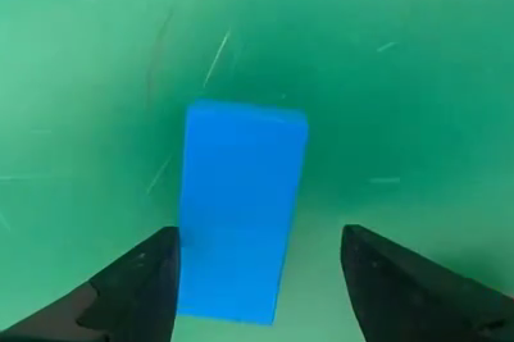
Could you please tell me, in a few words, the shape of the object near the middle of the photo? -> A rectangular block
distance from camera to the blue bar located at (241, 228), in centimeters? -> 10.3
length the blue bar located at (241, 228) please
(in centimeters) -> 5.8
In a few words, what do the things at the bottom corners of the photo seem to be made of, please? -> Plastic or rubber
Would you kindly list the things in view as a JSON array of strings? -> ["blue block", "green scratched surface", "two black gripper fingers"]
